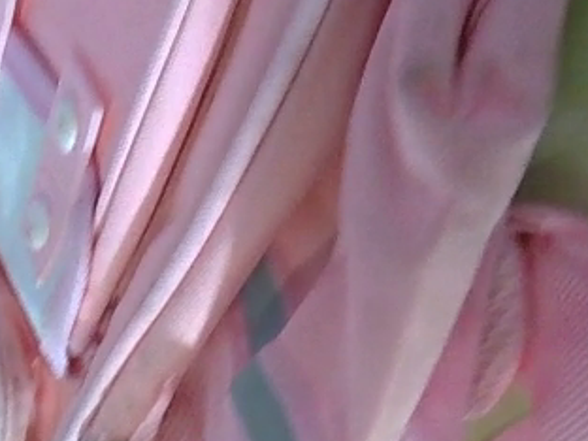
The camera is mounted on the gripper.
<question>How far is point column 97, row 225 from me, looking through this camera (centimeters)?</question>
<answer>16.9</answer>
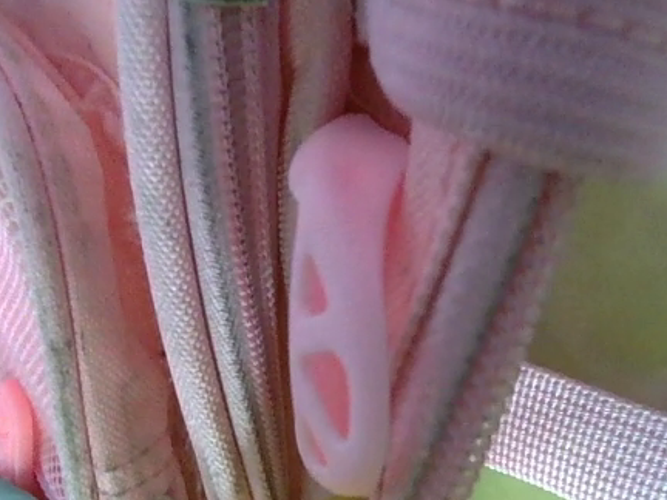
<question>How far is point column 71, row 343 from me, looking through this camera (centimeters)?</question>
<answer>9.8</answer>
